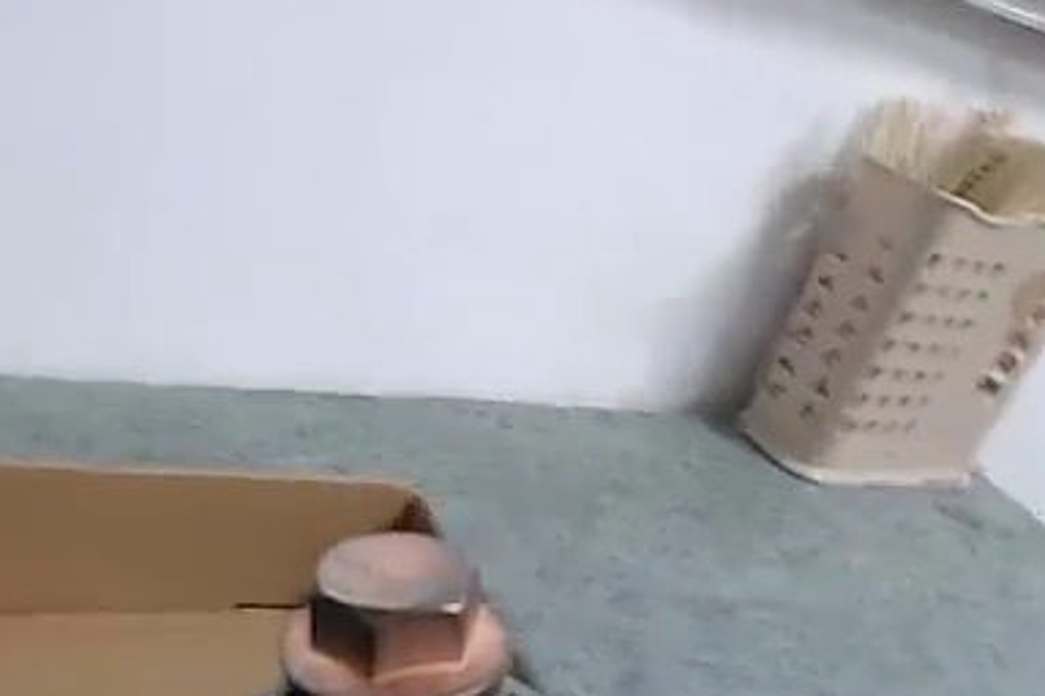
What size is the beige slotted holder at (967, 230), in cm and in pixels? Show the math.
Actual size ≈ 21.4 cm
Edges: (863, 482), (1006, 128)
Size in pixels = sqrt((1006 - 863)^2 + (482 - 128)^2) = 382 px
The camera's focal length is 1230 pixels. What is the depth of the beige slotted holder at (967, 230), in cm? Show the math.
Distance = focal length * actual size / size in pixels = 1230 * 21.4 / 382 = 68.9 cm
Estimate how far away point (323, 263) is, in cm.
54.0
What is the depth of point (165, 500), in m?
0.373
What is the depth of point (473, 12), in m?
0.507
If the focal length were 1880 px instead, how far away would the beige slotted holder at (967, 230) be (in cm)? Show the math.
Distance = focal length * actual size / size in pixels = 1880 * 21.4 / 382 = 105.3 cm
